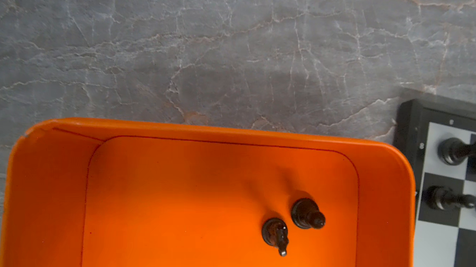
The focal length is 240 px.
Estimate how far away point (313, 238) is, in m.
0.168
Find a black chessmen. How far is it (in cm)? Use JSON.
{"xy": [442, 198], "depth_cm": 16.0}
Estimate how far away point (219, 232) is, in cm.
16.1
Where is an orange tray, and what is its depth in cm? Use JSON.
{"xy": [139, 207], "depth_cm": 15.6}
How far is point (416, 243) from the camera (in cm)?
16.4
